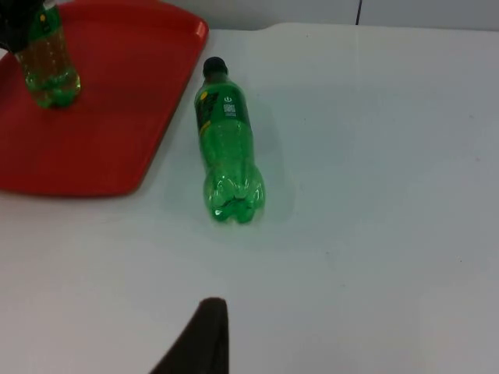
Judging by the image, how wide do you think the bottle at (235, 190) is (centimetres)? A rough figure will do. Approximately 6 centimeters
